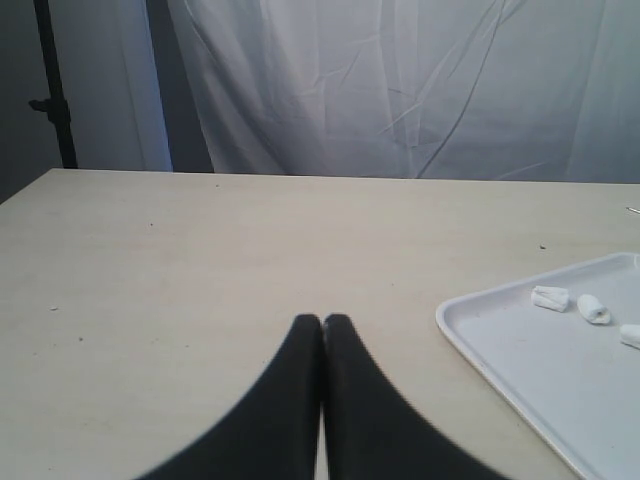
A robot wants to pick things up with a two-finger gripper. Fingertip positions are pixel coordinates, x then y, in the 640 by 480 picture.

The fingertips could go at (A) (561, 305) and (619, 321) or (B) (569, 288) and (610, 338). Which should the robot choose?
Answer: B

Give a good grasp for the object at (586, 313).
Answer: [[565, 324], [611, 302]]

